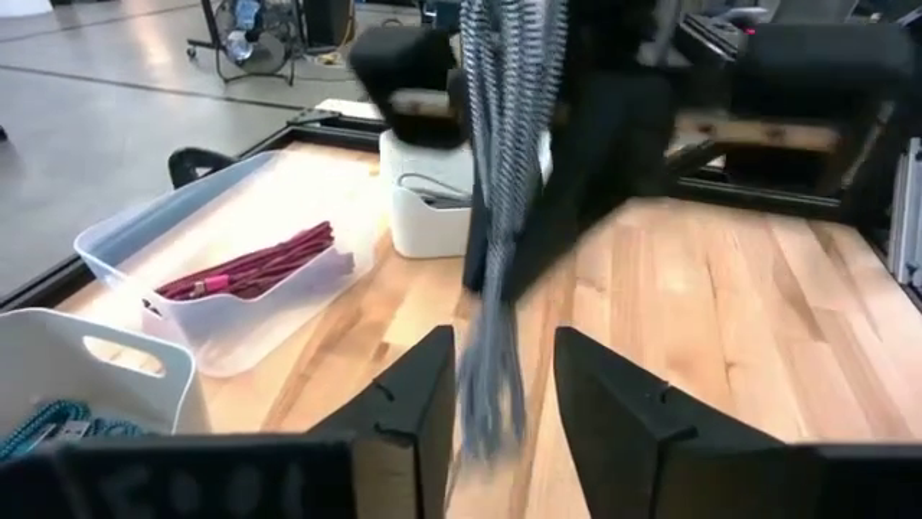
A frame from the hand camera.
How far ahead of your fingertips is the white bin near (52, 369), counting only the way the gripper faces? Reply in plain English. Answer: Approximately 14.7 cm.
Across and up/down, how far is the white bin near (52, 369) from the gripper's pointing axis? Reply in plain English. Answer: It's 26.5 cm left and 10.3 cm down.
